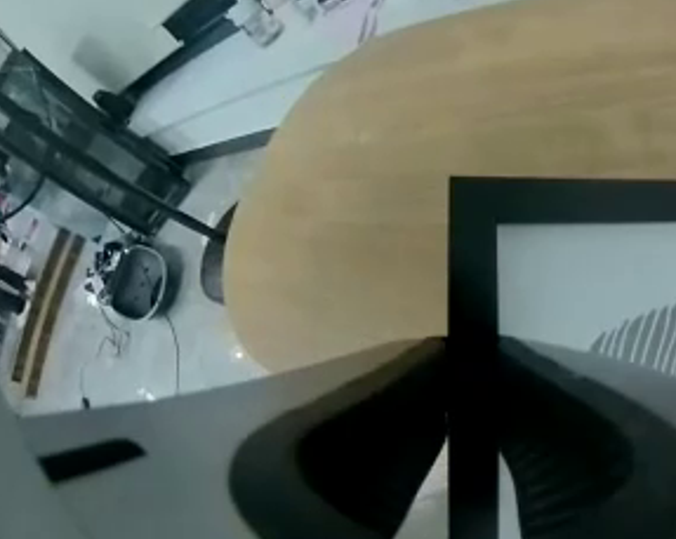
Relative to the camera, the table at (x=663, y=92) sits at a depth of 18.6 cm.
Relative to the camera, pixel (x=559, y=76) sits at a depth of 26.1 cm.
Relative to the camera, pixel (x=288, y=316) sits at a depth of 39.8 cm.
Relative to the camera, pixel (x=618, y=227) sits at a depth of 9.5 cm.
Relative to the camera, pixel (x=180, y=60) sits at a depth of 148.5 cm.
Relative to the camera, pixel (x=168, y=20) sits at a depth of 119.8 cm.
